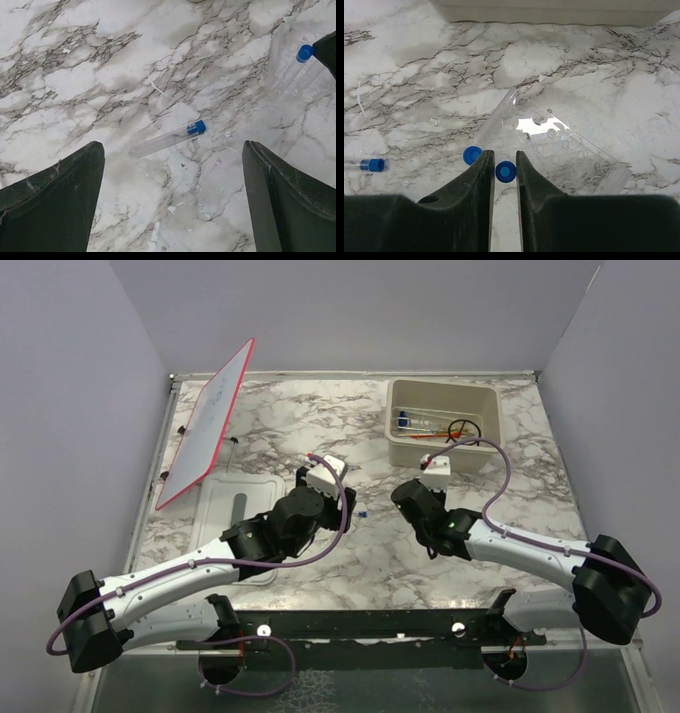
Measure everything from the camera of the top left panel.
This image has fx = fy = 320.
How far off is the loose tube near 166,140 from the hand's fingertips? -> 7.9 in
